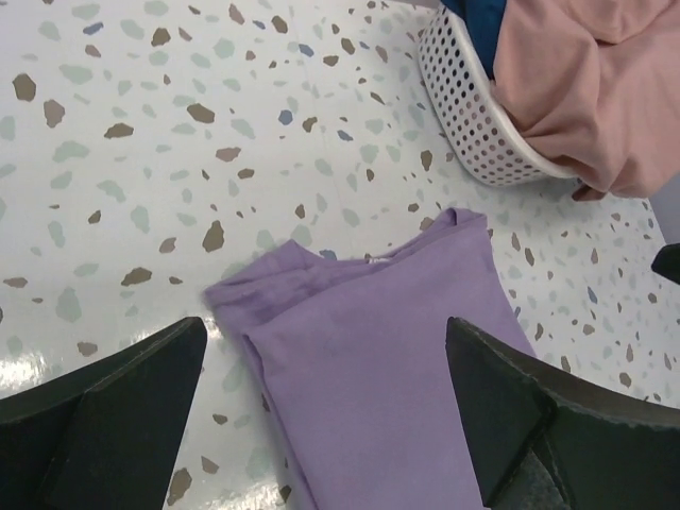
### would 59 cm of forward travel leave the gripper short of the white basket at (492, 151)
No

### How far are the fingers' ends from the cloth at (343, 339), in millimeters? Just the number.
160

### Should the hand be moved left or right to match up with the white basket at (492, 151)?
right

